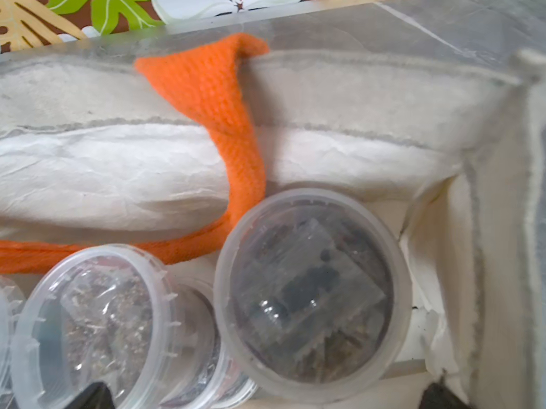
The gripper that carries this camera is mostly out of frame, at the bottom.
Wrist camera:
Relative to the jaws and in their own frame, the canvas bag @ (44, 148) is 9.6cm to the left, 4.0cm up and 8.2cm forward.
